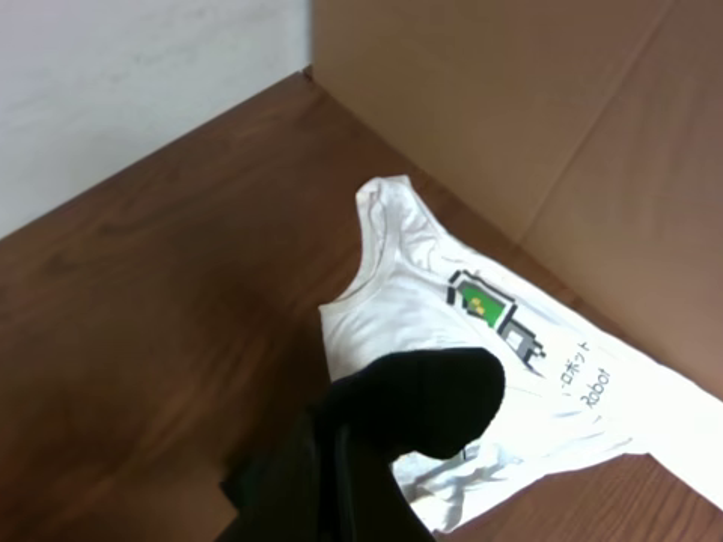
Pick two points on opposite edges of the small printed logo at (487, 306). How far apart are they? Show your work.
Real size: about 13.4 cm
Opposite edges: (451, 277), (544, 353)
Size in pixels = sqrt((544 - 451)^2 + (353 - 277)^2) = 120 px
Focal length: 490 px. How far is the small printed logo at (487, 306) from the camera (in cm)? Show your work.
Depth = focal length * real size / size in pixels = 490 * 13.4 / 120 = 54.7 cm
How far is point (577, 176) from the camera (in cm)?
50.6
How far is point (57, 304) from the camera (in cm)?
57.3
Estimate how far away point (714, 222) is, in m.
0.426
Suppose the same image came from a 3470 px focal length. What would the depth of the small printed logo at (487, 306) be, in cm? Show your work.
Depth = focal length * real size / size in pixels = 3470 * 13.4 / 120 = 387.5 cm
